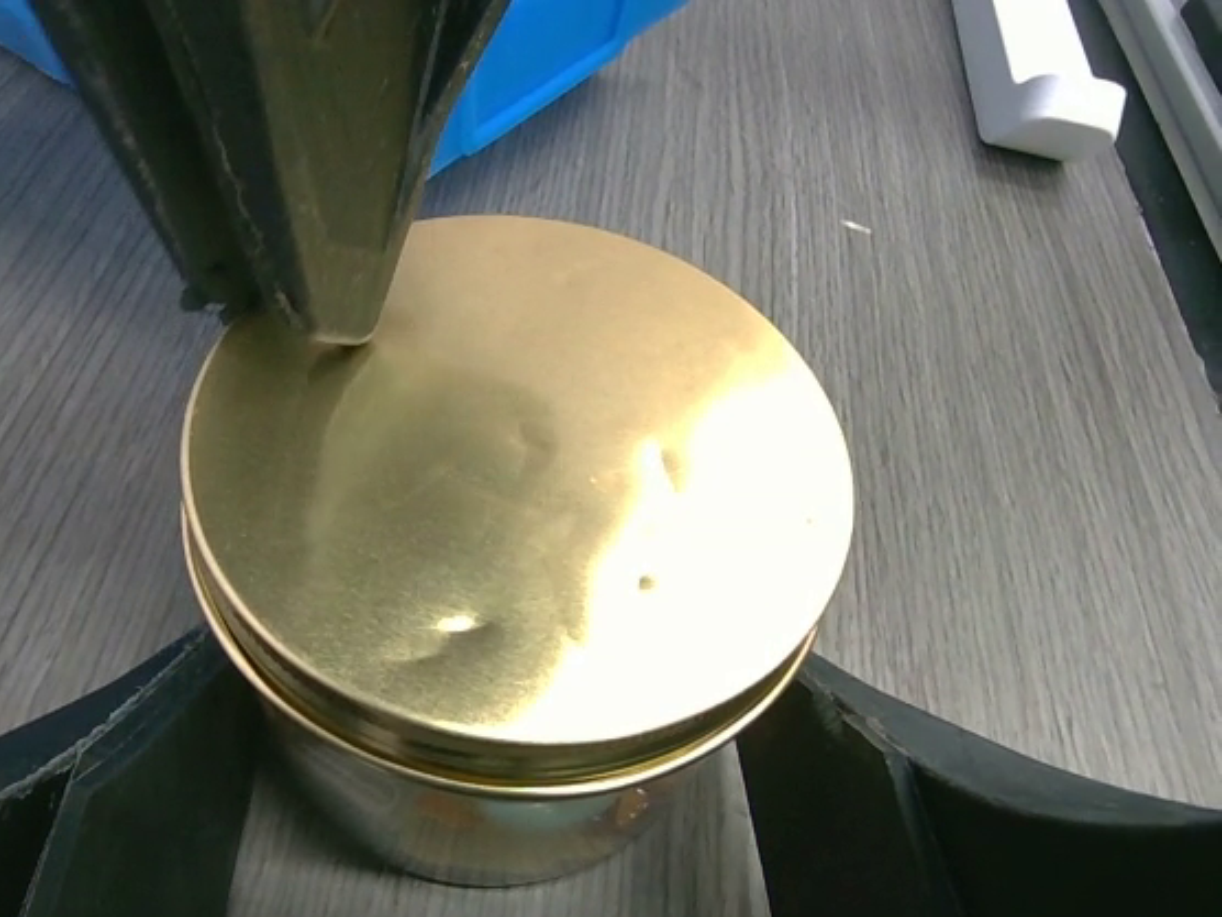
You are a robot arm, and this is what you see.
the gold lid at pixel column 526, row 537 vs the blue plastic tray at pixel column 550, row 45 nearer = gold lid
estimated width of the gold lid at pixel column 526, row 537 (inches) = 3.0
